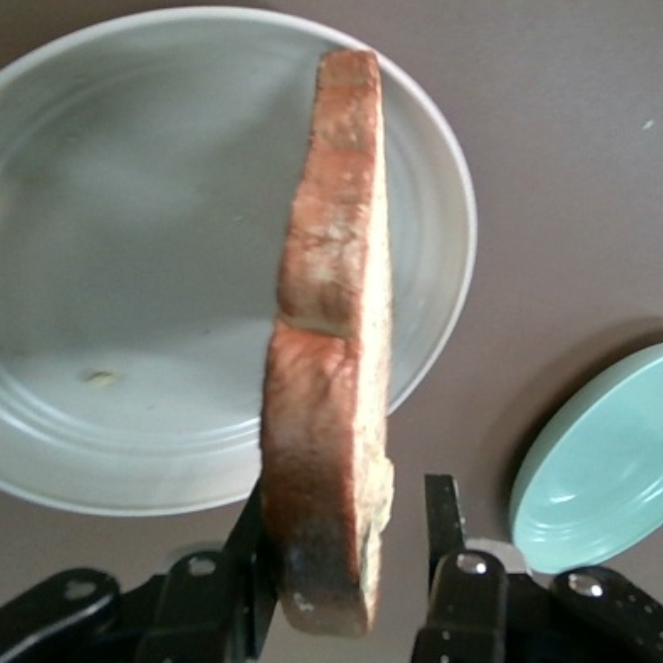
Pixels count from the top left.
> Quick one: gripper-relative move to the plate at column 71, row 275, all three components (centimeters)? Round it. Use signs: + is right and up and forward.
(-10, +5, +6)
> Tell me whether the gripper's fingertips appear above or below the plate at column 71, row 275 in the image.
below
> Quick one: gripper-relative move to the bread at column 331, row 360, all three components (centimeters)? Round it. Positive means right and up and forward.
(+0, +5, -5)
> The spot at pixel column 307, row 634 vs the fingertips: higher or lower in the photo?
lower
